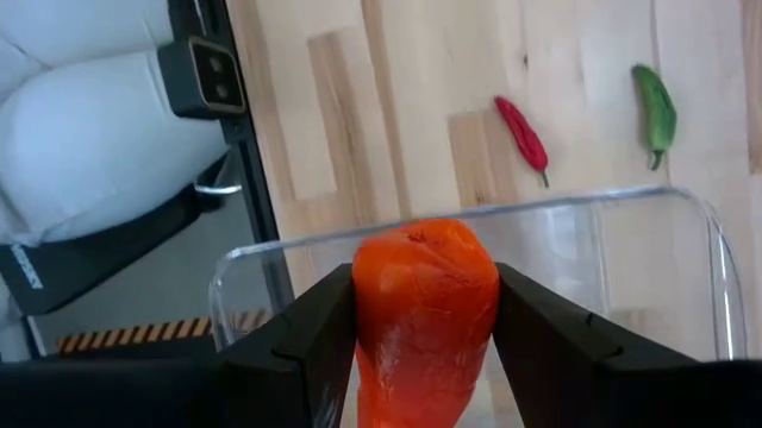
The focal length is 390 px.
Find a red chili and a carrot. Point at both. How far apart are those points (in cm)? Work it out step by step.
Red chili: at (528, 140), depth ≈ 24.8 cm
Carrot: at (424, 271), depth ≈ 8.9 cm
Difference in the image plane ≈ 10.3 cm
Depth difference = 24.8 - 8.9 = 15.9 cm
Total distance = √(difference in the image plane² + depth difference²) = √(10.3² + 15.9²) = 18.9 cm
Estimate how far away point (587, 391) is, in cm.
6.1
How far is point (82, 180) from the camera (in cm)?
49.7
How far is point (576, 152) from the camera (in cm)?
25.2
